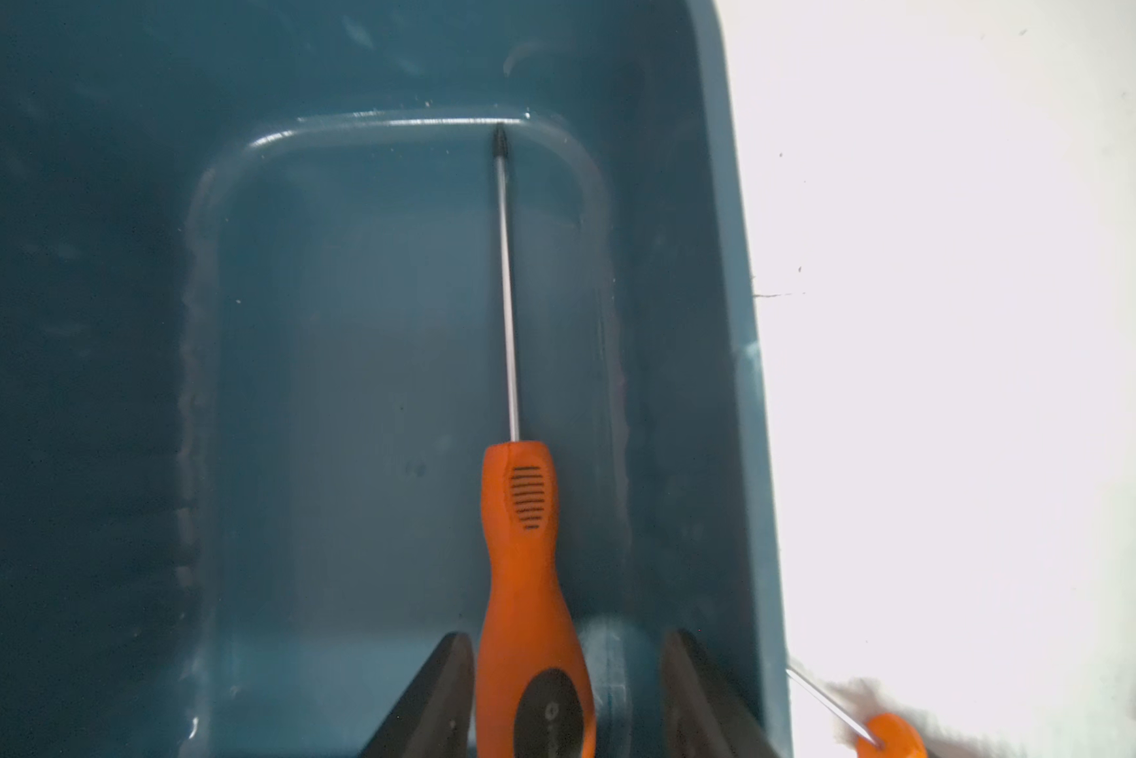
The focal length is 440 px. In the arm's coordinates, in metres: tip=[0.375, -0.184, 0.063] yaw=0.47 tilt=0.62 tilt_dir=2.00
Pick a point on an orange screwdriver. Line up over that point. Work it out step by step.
Orange screwdriver: pixel (519, 552)
Going straight down, the gripper lands at: (541, 637)
Offset right in the image ≈ -0.005 m
Offset up in the image ≈ 0.015 m
Image right, in the arm's axes = (cos(yaw), sin(yaw)) = (cos(0.47), sin(0.47)) = (0.892, 0.453)
Image up, in the arm's axes = (-sin(yaw), cos(yaw)) = (-0.453, 0.892)
Move = offset right × image right + offset up × image up = -0.005 × (0.892, 0.453) + 0.015 × (-0.453, 0.892) = (-0.011, 0.011) m
Target = tip + move = (0.375, -0.184) + (-0.011, 0.011) = (0.364, -0.173) m
Distance to move = √((-0.011)² + 0.011²) = 0.016 m
Lined up to begin with (within 0.02 m)? 0.016 < 0.02, so yes
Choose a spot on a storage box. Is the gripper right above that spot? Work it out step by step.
Storage box: pixel (729, 245)
Going straight down, the gripper lands at: (541, 637)
Offset right in the image ≈ 0.036 m
Offset up in the image ≈ 0.075 m
Image right, in the arm's axes = (cos(yaw), sin(yaw)) = (cos(0.47), sin(0.47)) = (0.892, 0.453)
Image up, in the arm's axes = (-sin(yaw), cos(yaw)) = (-0.453, 0.892)
Move = offset right × image right + offset up × image up = 0.036 × (0.892, 0.453) + 0.075 × (-0.453, 0.892) = (-0.002, 0.083) m
Target = tip + move = (0.375, -0.184) + (-0.002, 0.083) = (0.373, -0.101) m
Distance to move = √((-0.002)² + 0.083²) = 0.083 m
Lined up (within 0.02 m)? 0.083 ≥ 0.02, so no
